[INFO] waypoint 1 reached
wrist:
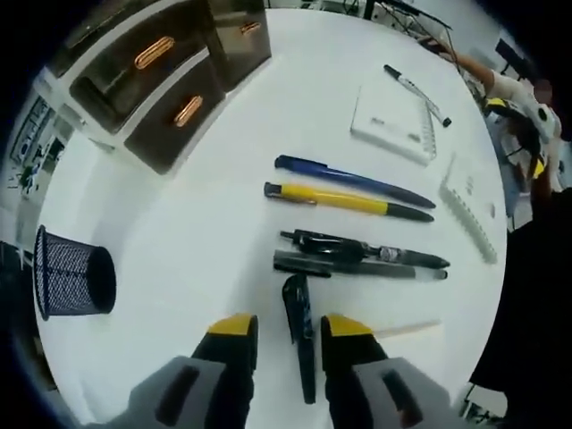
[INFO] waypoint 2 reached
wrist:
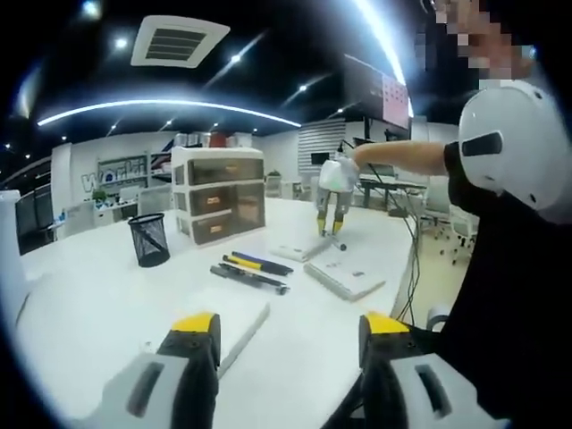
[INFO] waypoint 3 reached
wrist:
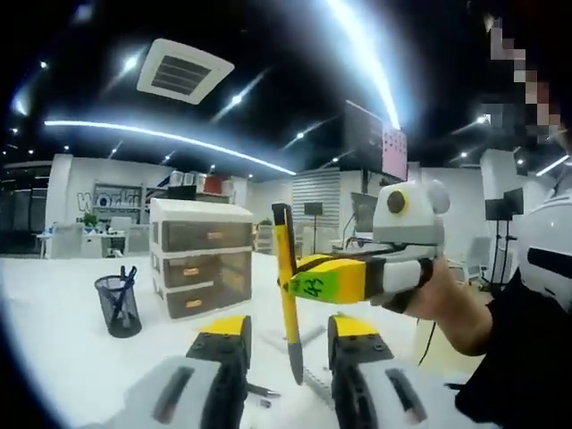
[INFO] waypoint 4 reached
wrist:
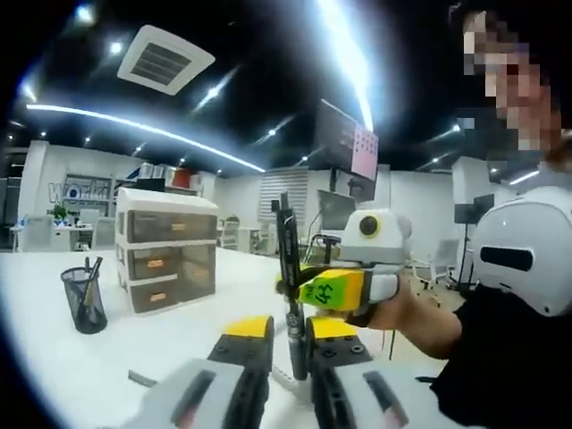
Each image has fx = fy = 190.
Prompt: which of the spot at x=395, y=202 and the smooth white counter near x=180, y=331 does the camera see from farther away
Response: the spot at x=395, y=202

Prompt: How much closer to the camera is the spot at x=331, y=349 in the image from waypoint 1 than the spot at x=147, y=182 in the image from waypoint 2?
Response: 364.8 centimetres

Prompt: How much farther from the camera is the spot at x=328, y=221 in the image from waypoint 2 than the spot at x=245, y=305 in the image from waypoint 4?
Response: 23.7 centimetres

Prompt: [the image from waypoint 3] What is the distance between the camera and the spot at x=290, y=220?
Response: ~11.4 centimetres

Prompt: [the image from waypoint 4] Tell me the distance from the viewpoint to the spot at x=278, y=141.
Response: ~392.7 centimetres

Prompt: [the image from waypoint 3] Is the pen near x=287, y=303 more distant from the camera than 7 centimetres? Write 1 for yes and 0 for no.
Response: 1

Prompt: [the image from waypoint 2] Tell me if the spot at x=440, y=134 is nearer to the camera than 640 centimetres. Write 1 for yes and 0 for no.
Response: 1

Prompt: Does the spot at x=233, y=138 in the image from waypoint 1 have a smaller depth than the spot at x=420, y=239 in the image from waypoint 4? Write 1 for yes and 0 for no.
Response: 1

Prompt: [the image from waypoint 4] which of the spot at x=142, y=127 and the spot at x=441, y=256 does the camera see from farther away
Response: the spot at x=142, y=127

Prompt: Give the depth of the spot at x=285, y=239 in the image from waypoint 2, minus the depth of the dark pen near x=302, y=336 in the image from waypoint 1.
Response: 35.9 centimetres

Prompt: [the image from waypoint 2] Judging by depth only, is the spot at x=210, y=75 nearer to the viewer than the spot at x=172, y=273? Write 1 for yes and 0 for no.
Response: 0

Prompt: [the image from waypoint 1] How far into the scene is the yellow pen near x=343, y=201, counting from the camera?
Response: ~13.3 centimetres

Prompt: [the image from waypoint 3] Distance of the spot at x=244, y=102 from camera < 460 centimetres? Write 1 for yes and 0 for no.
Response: 1

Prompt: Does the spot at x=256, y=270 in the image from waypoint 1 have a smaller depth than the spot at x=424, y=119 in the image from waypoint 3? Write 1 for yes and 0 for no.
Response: 1

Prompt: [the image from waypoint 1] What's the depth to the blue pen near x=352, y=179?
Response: ~13.6 centimetres

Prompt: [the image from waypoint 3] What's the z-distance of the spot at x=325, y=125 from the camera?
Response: ~311.3 centimetres

